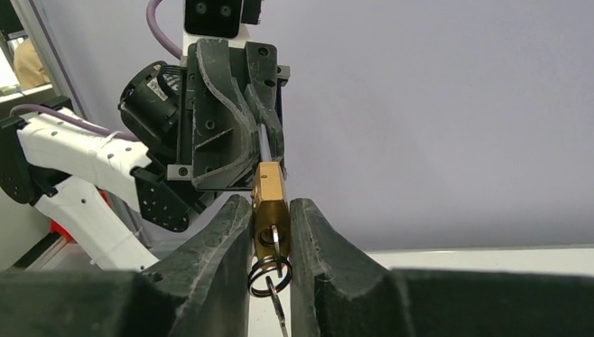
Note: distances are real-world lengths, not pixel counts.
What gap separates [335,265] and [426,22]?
22.36 inches

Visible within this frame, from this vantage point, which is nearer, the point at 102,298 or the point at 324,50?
the point at 102,298

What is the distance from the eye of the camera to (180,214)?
14.33 inches

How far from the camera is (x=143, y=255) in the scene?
1.760ft

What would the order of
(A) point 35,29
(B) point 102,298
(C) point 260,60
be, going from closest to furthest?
(B) point 102,298, (C) point 260,60, (A) point 35,29

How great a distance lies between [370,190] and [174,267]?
0.669 metres

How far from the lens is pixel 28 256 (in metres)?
2.326

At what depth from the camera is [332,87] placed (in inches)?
25.27

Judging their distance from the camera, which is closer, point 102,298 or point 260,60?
point 102,298

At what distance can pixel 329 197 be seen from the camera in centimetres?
75.1

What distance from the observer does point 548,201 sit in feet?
2.198

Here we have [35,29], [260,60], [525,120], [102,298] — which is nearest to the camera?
[102,298]

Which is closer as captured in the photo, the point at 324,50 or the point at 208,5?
the point at 208,5

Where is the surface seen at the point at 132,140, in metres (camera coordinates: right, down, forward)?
(-0.180, -0.031, 0.416)

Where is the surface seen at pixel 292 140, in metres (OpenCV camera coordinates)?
(-0.008, -0.051, 0.705)

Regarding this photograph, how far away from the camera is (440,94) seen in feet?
2.016

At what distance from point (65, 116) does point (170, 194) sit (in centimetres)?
19.5

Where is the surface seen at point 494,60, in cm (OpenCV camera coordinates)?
(28.8, -15.9, 57.5)

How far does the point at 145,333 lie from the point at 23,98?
108.2 cm

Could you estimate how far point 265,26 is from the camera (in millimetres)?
613

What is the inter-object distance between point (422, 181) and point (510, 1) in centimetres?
30.6

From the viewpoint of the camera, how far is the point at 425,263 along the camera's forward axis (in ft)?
2.264

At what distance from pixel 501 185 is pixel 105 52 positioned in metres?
0.735
